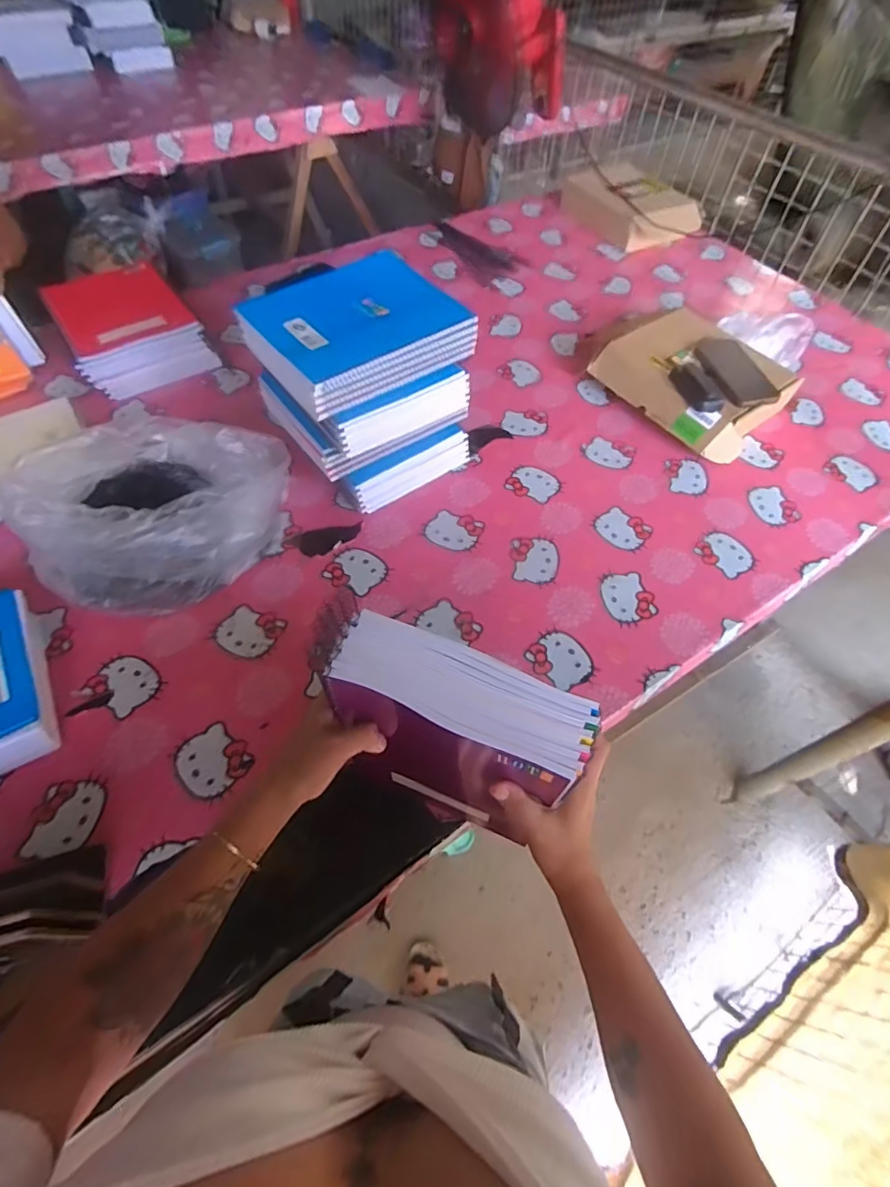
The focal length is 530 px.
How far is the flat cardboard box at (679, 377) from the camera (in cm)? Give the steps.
Endpoints: (617, 321), (761, 425)
True span: about 32.4 cm
Span in the image = sqrt((761 - 617)^2 + (425 - 321)^2) = 178 px
Distance = focal length * true span / span in the image = 530 * 32.4 / 178 = 96.5 cm
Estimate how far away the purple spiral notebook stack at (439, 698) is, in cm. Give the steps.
Endpoints: (311, 653), (582, 775)
True span: about 27.7 cm
Span in the image = sqrt((582 - 311)^2 + (775 - 653)^2) = 297 px
Distance = focal length * true span / span in the image = 530 * 27.7 / 297 = 49.4 cm
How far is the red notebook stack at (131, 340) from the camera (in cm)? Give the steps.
Endpoints: (101, 273), (159, 389)
True span: about 24.2 cm
Span in the image = sqrt((159 - 101)^2 + (389 - 273)^2) = 130 px
Distance = focal length * true span / span in the image = 530 * 24.2 / 130 = 98.7 cm
